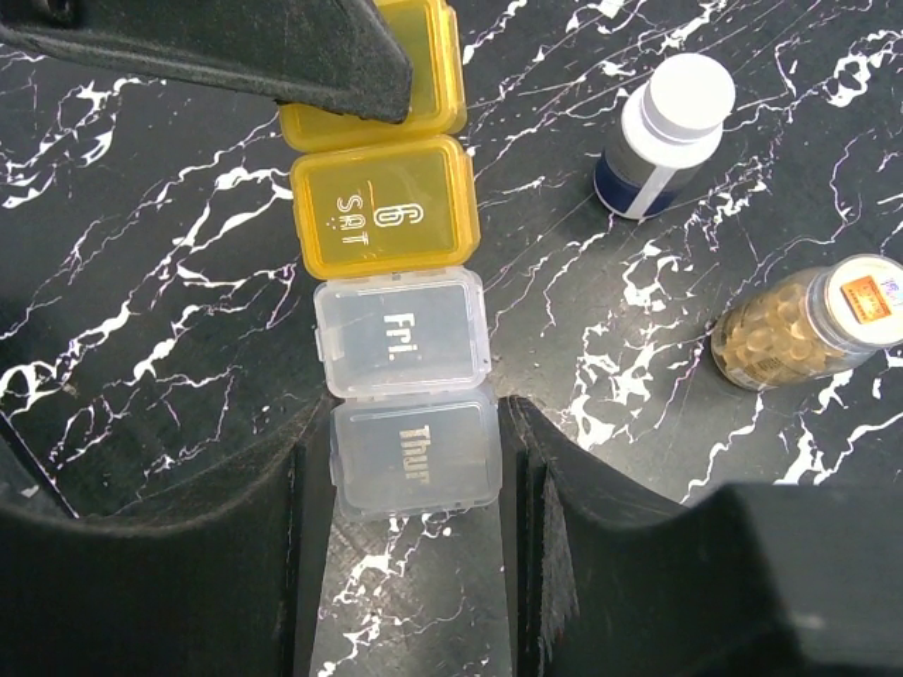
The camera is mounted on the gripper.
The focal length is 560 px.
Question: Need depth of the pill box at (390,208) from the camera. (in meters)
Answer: The distance from the camera to the pill box at (390,208) is 0.126 m.

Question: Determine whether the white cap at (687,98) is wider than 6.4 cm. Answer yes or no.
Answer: No.

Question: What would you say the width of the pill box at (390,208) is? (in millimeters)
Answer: For the pill box at (390,208), the width is 29 mm.

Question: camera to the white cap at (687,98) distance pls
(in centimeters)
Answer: Relative to the camera, the white cap at (687,98) sits at a depth of 25.0 cm.

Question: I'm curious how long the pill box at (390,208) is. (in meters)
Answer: The overall length of the pill box at (390,208) works out to 0.041 m.

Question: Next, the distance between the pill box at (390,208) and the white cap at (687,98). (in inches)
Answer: The pill box at (390,208) and the white cap at (687,98) sit about 7.5 in from each other.

